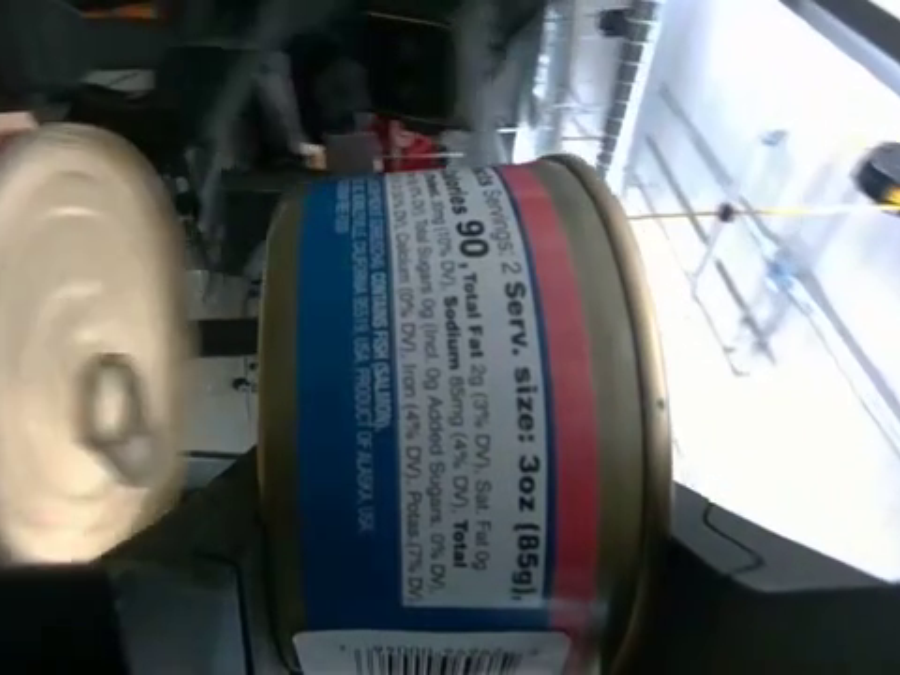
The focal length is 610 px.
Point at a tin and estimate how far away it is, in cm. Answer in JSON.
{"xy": [465, 434], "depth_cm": 6.9}
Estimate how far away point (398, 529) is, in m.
0.068
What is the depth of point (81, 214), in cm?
11.2
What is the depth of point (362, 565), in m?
0.068
